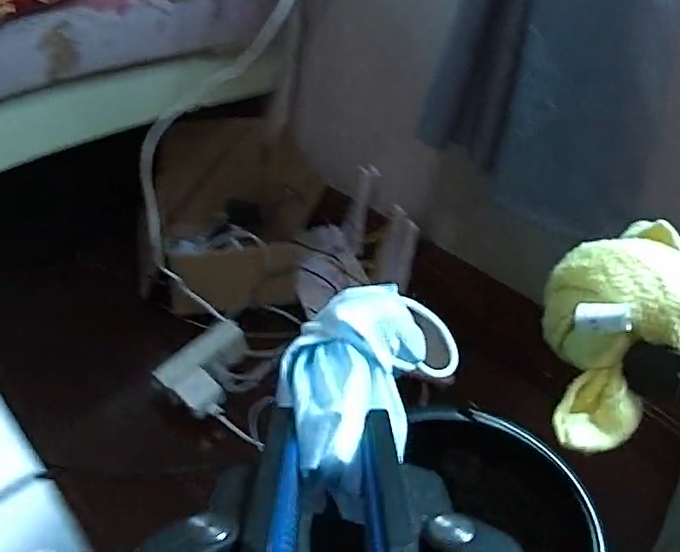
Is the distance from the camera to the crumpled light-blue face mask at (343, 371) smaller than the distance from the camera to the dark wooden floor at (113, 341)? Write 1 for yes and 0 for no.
1

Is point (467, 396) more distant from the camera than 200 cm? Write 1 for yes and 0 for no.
0

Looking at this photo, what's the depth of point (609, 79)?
Somewhere near 47.3 cm.

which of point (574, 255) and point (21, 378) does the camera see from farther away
Point (21, 378), it's more distant.

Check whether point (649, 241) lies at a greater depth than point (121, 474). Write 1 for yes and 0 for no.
0

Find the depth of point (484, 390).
78.2 cm.

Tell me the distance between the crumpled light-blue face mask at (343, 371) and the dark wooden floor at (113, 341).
I'd say 72.5 cm.

